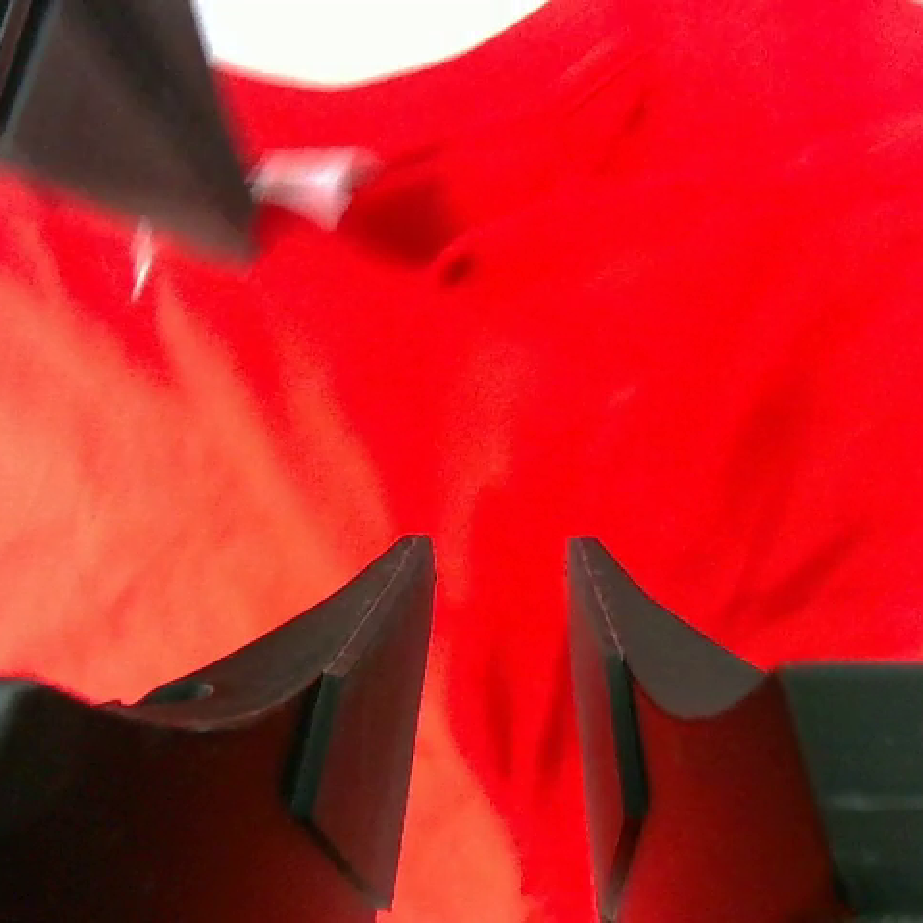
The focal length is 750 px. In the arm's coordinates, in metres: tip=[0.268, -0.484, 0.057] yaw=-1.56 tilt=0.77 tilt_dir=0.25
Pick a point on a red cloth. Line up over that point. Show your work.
Red cloth: pixel (672, 268)
Going straight down, the gripper lands at: (537, 519)
Error right in the picture ≈ 0.032 m
Error up in the picture ≈ 0.059 m
Picture right, in the arm's axes = (cos(yaw), sin(yaw)) = (cos(-1.56), sin(-1.56)) = (0.011, -1.000)
Picture up, in the arm's axes = (-sin(yaw), cos(yaw)) = (1.000, 0.011)
Move = error right × picture right + error up × picture up = 0.032 × (0.011, -1.000) + 0.059 × (1.000, 0.011) = (0.059, -0.031) m
Goal = tip + move = (0.268, -0.484) + (0.059, -0.031) = (0.327, -0.515) m
Length of the move = √(0.059² + (-0.031)²) = 0.067 m
Lined up before moving (within 0.02 m)? 0.067 ≥ 0.02, so no
